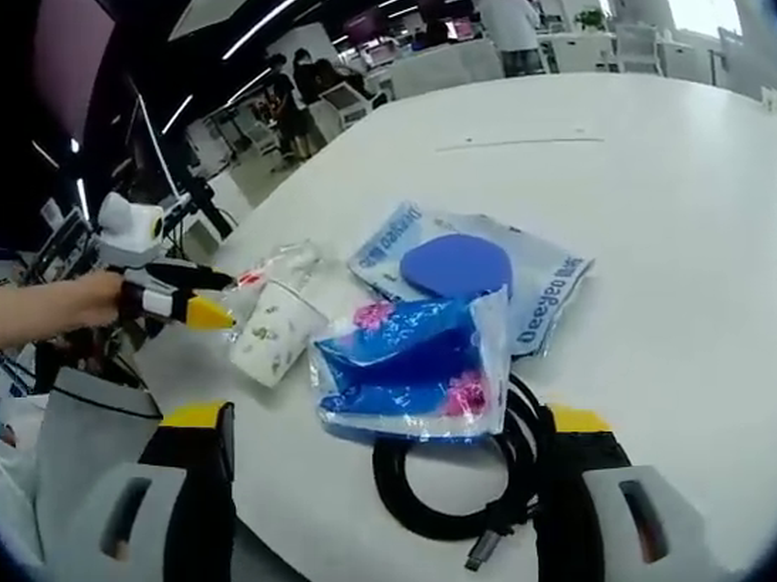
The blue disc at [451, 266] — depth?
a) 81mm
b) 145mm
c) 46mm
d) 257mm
d) 257mm
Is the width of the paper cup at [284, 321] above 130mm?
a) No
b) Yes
a) No
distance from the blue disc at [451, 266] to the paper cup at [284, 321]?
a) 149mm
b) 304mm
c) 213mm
a) 149mm
